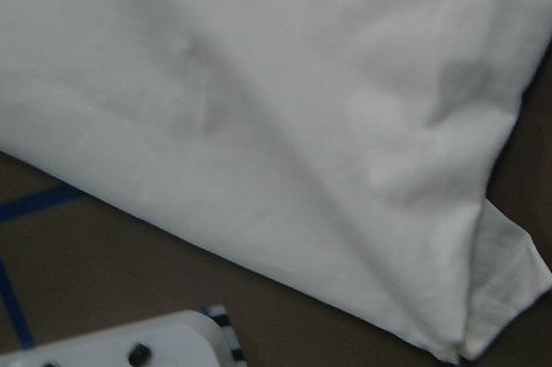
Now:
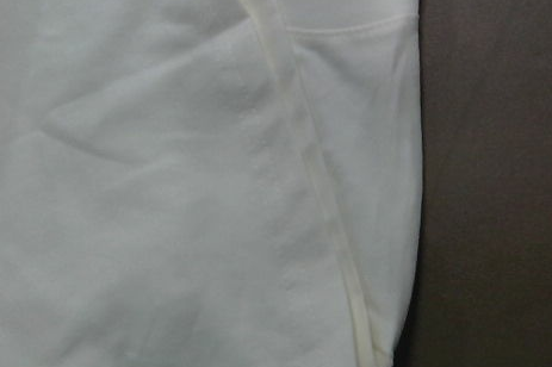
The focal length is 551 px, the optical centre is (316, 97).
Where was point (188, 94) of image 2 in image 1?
out of view
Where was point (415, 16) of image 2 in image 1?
out of view
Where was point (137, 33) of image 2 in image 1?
out of view
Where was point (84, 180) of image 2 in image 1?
out of view
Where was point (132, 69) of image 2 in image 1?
out of view
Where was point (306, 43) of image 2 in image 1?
out of view
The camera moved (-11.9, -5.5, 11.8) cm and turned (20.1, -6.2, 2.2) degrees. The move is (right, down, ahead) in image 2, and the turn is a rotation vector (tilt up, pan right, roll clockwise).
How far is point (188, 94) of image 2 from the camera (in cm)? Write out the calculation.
Match in image 1: out of view, so can't triangulate
Estimated depth: about 22.6 cm
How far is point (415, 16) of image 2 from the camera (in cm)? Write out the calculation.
Match in image 1: out of view, so can't triangulate
Estimated depth: about 20.1 cm
